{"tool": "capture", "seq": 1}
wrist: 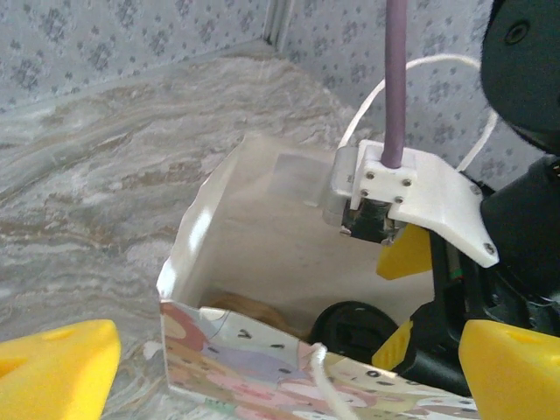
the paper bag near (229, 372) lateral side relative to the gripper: Left
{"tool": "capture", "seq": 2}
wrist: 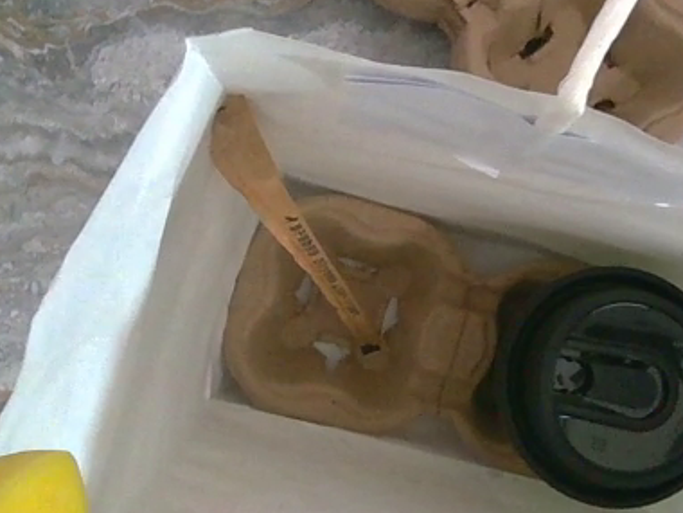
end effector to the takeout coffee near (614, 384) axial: 5 inches
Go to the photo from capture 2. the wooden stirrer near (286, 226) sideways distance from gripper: Left 2 inches
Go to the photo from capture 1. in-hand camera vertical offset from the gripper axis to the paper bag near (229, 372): Down 4 inches
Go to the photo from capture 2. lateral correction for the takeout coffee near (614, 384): Right
